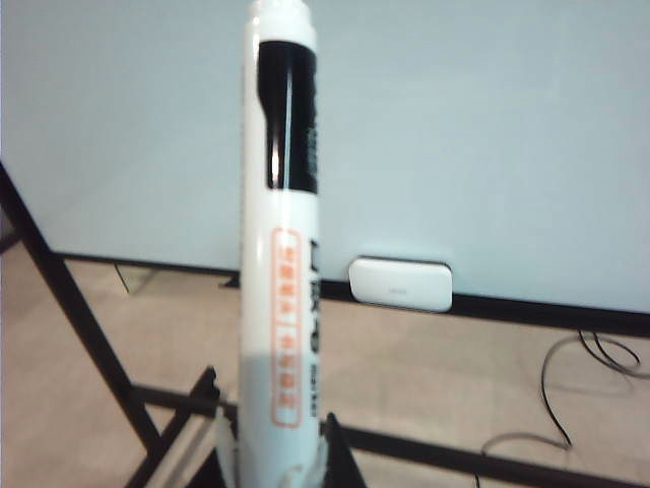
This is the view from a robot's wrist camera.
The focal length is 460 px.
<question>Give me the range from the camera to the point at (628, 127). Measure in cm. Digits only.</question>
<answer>41.7</answer>
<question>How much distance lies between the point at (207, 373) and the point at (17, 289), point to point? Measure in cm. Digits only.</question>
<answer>130.9</answer>
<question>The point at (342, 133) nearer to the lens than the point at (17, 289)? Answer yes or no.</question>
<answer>yes</answer>
